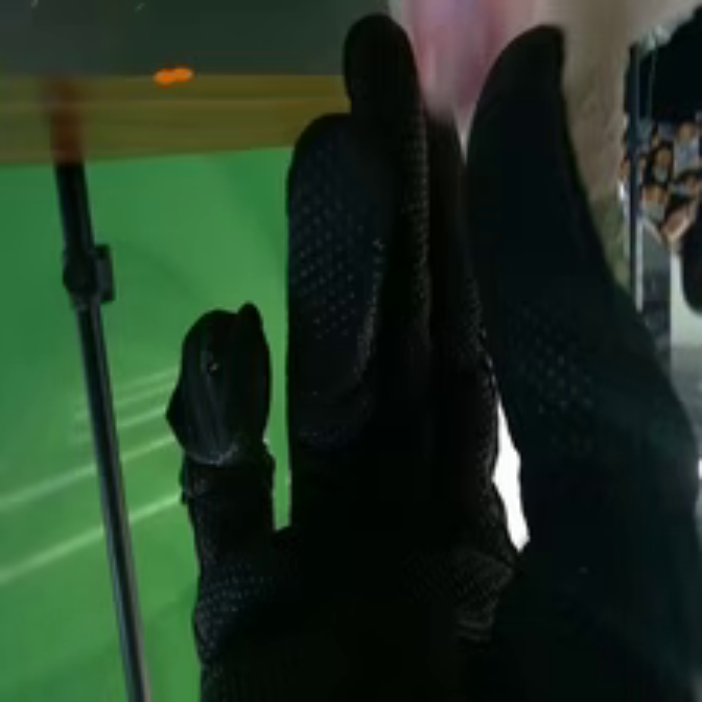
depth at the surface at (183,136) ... 29.4 centimeters
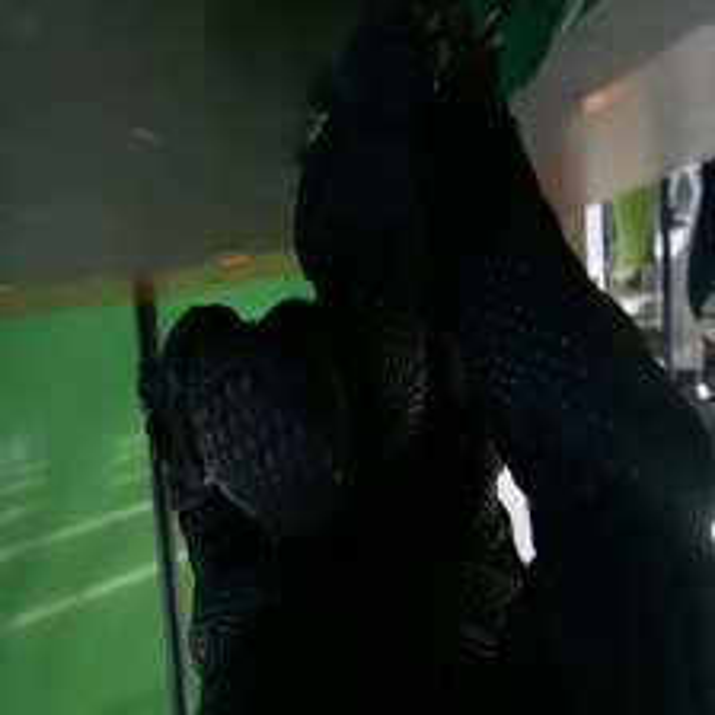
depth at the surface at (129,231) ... 21.0 centimeters
